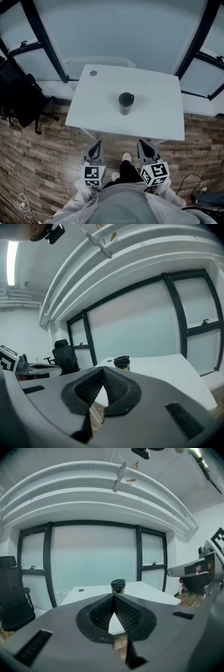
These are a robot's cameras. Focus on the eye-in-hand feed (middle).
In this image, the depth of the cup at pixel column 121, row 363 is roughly 33 centimeters.
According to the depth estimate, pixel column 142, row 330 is 99 centimeters from the camera.
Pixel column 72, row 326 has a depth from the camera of 180 centimeters.
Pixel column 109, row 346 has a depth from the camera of 130 centimeters.
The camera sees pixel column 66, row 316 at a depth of 144 centimeters.
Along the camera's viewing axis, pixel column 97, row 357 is 149 centimeters out.
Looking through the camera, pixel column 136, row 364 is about 59 centimeters away.
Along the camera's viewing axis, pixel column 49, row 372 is 13 centimeters out.
